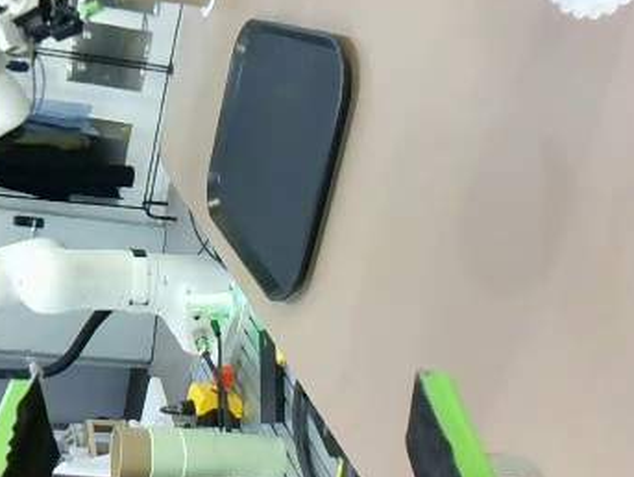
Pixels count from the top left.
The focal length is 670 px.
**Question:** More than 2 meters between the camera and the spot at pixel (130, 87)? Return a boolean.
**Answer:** true

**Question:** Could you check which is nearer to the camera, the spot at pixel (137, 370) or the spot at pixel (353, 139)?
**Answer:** spot at pixel (353, 139)

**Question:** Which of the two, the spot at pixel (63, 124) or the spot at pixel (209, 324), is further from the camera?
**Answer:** spot at pixel (63, 124)

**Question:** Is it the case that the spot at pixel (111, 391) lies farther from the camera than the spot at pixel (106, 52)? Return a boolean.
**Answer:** true

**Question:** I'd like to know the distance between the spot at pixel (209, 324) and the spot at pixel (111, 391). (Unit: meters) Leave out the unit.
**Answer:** 4.15

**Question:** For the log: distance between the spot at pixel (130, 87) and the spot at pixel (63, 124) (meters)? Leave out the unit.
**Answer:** 0.51

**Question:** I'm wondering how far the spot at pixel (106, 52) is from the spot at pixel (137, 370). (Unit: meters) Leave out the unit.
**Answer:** 2.40

